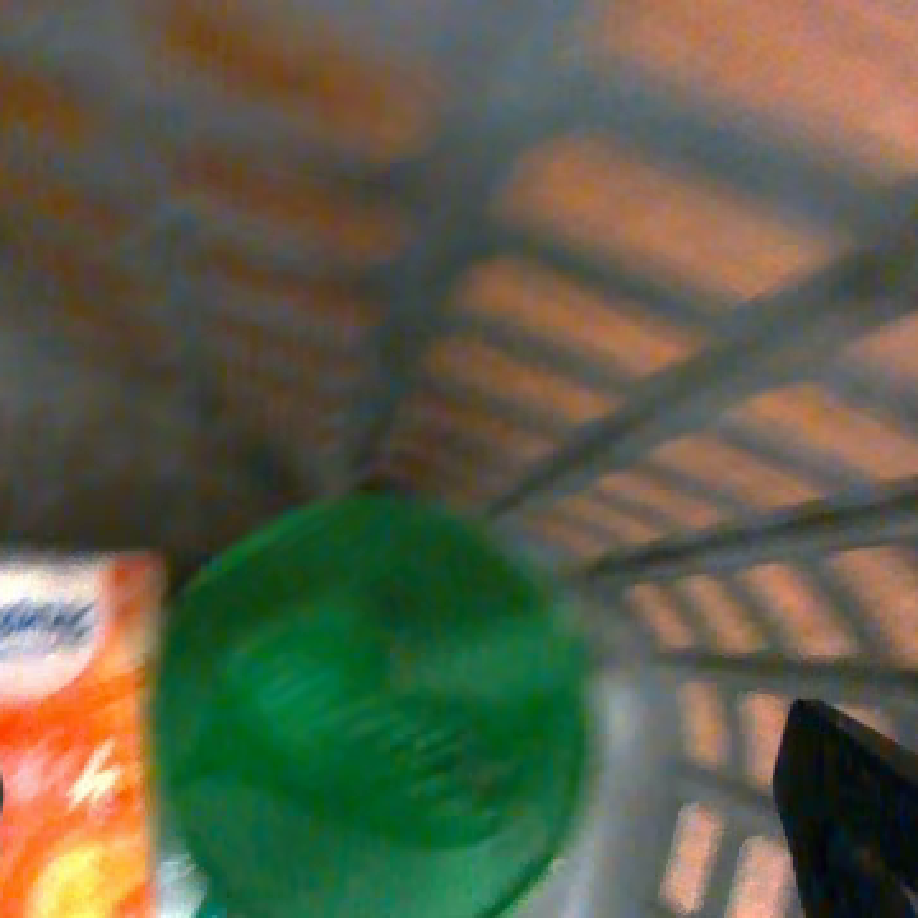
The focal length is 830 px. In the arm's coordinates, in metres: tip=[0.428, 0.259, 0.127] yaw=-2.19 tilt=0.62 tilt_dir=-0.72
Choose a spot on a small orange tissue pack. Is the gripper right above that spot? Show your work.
Small orange tissue pack: pixel (14, 638)
Where the gripper would land: (353, 663)
Error right in the picture ≈ -0.067 m
Error up in the picture ≈ 0.009 m
Picture right, in the arm's axes = (cos(yaw), sin(yaw)) = (cos(-2.19), sin(-2.19)) = (-0.580, -0.814)
Picture up, in the arm's axes = (-sin(yaw), cos(yaw)) = (0.814, -0.580)
Move = error right × picture right + error up × picture up = -0.067 × (-0.580, -0.814) + 0.009 × (0.814, -0.580) = (0.046, 0.049) m
New position = tip + move = (0.428, 0.259) + (0.046, 0.049) = (0.474, 0.308) m
Length of the move = √(0.046² + 0.049²) = 0.067 m
Lined up (within 0.02 m)? 0.067 ≥ 0.02, so no
